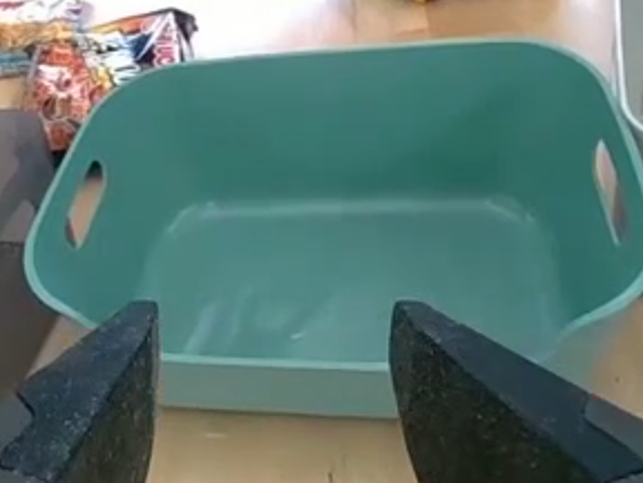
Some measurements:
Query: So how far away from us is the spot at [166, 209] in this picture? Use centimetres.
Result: Approximately 35.3 centimetres.
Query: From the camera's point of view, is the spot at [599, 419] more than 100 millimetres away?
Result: No.
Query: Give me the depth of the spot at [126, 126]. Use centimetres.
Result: Approximately 31.9 centimetres.
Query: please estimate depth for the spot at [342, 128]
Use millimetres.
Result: Approximately 338 millimetres.
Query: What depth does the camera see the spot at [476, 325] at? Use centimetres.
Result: Approximately 30.9 centimetres.
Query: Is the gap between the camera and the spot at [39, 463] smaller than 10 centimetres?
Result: Yes.
